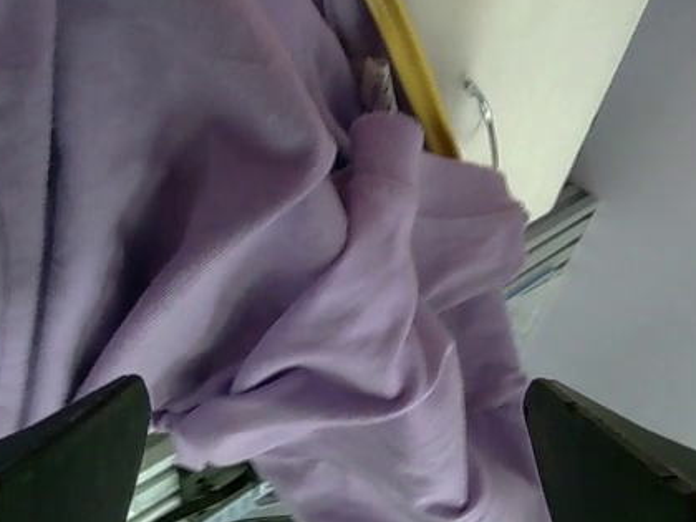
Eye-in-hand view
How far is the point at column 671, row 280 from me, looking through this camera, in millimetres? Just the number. 534
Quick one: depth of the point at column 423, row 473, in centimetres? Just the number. 21.0
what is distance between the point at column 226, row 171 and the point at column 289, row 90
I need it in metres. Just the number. 0.023
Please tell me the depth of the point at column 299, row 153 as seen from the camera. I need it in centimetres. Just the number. 14.7
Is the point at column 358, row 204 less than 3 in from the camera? No.
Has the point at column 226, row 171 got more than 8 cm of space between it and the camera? Yes.
